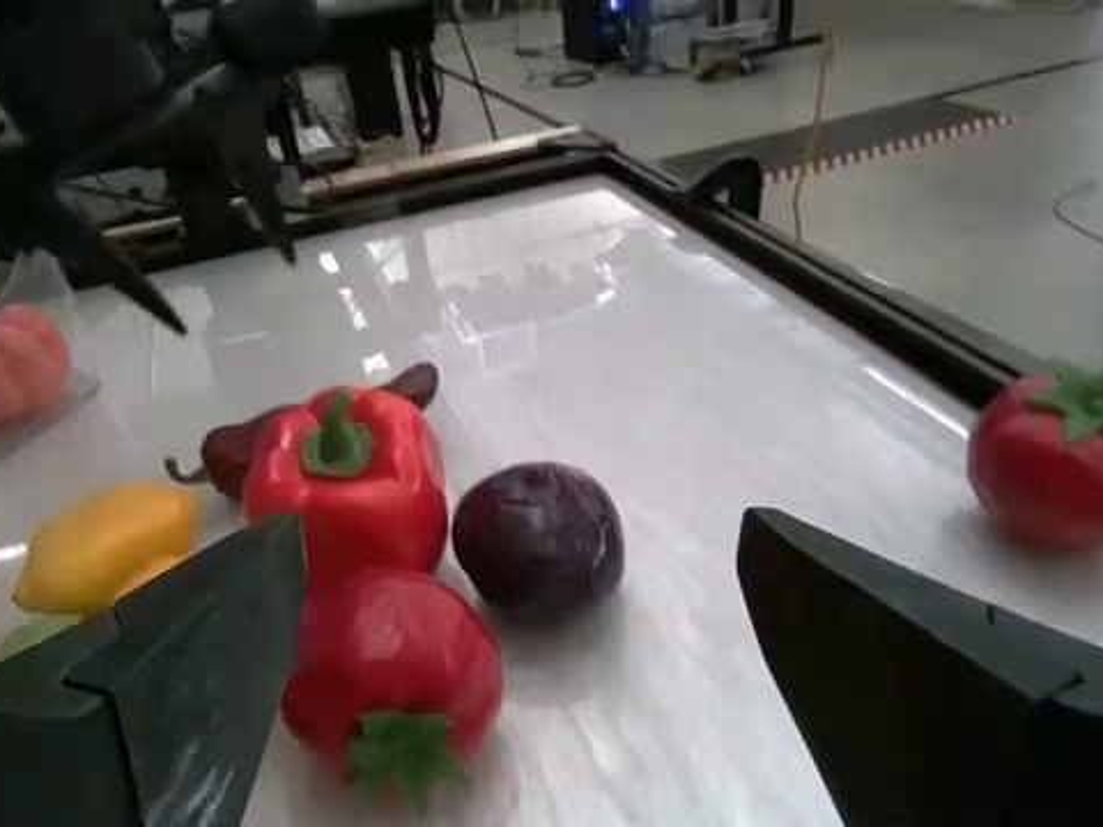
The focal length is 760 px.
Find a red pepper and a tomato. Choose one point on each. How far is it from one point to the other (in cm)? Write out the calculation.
Red pepper: at (345, 462), depth ~ 27.2 cm
Tomato: at (1076, 435), depth ~ 25.3 cm
Offset in the image plane ~ 25.1 cm
Depth offset = 27.2 - 25.3 = 1.9 cm
Straight-line distance = sqrt(offset in the image plane**2 + depth offset**2) = sqrt(25.1**2 + 1.9**2) = 25.2 cm
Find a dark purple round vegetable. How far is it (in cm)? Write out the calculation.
Pixel: (534, 529)
Edge pixels: (504, 469), (575, 611)
Span in the image = sqrt((575 - 504)**2 + (611 - 469)**2) = 159 px
Physical span ~ 5.6 cm
Depth = focal length * physical span / span in the image = 760 * 5.6 / 159 = 26.8 cm
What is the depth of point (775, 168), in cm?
268.3
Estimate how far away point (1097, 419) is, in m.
0.255
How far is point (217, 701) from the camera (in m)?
0.077
